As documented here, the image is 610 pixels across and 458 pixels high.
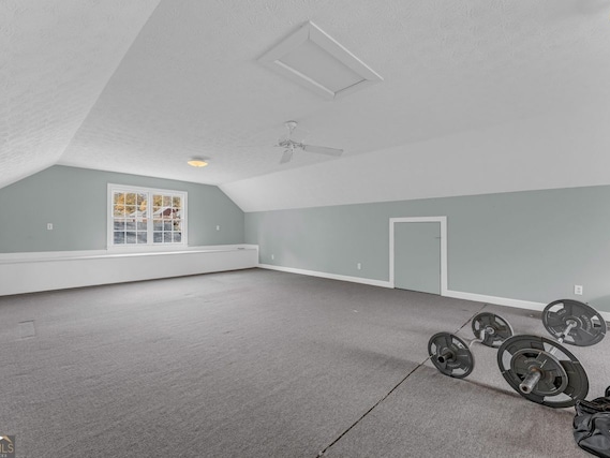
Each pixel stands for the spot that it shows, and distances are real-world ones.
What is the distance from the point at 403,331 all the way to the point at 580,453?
1.88m

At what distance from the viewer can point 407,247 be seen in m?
5.95

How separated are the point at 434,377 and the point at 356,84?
2686 mm

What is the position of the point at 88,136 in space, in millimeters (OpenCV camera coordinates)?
(-3216, -1366, 3966)

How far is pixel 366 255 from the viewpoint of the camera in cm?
661

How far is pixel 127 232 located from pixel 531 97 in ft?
26.0

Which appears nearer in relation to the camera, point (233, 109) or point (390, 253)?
point (233, 109)

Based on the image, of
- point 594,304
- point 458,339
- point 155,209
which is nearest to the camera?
point 458,339

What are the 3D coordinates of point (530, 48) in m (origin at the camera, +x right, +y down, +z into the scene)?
(1.67, -1.35, 2.19)

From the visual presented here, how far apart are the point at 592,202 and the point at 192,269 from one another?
26.1 ft

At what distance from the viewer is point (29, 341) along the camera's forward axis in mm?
2897

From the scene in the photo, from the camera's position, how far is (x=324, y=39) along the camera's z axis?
1.96m

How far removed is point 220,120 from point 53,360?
3051 mm

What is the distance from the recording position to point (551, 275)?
14.6 feet

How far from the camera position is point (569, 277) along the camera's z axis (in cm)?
433

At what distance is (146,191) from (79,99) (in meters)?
4.99

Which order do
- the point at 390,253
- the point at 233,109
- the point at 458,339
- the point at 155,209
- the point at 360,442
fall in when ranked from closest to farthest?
the point at 360,442
the point at 458,339
the point at 233,109
the point at 390,253
the point at 155,209

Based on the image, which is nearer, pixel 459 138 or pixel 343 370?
pixel 343 370

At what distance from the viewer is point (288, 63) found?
7.43 feet

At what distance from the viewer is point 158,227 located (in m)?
7.35

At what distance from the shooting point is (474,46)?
84.3 inches

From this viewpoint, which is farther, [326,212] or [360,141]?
[326,212]

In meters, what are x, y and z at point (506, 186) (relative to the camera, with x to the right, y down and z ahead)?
(3.26, -0.70, 4.74)
